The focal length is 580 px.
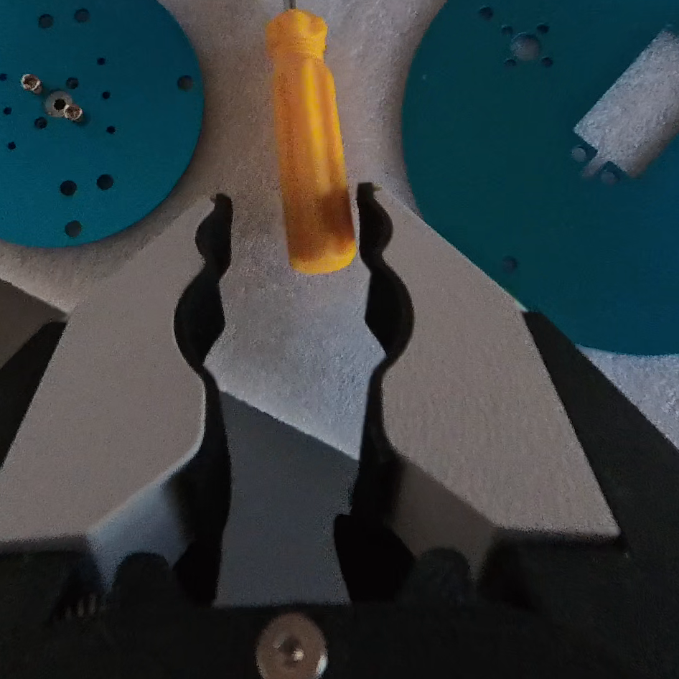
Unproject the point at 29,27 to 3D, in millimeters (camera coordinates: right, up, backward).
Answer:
(-88, 89, -147)

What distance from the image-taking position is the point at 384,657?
5.5cm

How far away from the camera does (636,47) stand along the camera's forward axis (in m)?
0.155

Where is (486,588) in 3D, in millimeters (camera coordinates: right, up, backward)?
(16, -27, -73)

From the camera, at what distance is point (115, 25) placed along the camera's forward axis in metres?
0.148

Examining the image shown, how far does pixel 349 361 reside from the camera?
155 mm

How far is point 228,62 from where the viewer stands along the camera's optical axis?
15.4cm

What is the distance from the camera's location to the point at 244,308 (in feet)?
0.506

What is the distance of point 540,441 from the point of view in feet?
0.257

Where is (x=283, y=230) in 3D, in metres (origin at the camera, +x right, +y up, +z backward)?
(-0.016, 0.031, -0.155)

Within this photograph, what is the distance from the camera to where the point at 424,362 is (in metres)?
0.088

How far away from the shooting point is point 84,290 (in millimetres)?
153

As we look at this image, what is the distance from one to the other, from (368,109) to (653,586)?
0.422 feet
